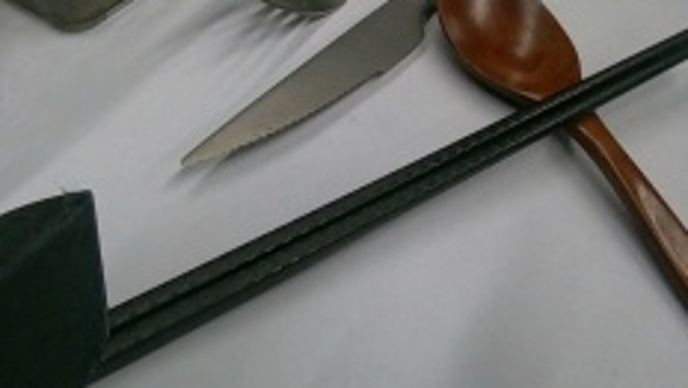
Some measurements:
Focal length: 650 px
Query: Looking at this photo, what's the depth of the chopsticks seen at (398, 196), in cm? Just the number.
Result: 17.4
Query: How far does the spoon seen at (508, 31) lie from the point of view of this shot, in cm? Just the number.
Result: 21.2
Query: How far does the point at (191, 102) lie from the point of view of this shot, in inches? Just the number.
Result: 7.9
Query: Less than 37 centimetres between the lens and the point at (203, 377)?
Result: Yes.
